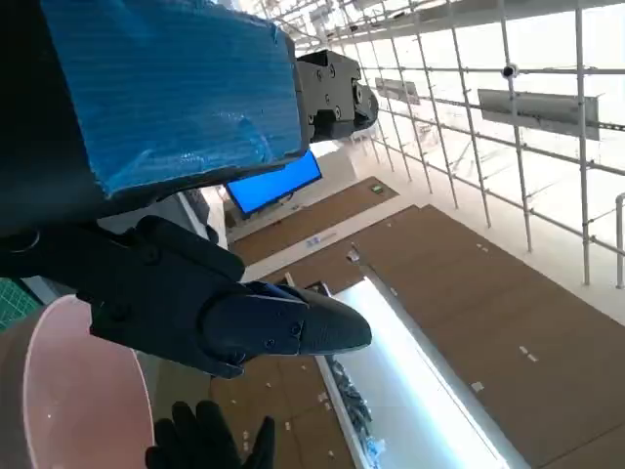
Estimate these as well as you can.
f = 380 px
Quick one: depth of the point at 248,253?
Answer: About 4.84 meters
Quick one: depth of the point at 533,79?
Answer: About 3.04 meters
Quick one: depth of the point at 445,428?
Answer: About 2.24 meters
Quick one: depth of the point at 501,360?
Answer: About 2.39 meters
Quick one: depth of the point at 451,357?
Answer: About 2.54 meters
Quick one: depth of the point at 331,414?
Answer: About 2.39 meters
Find the distance between the point at 479,294 and the camera.
Answer: About 2.90 meters
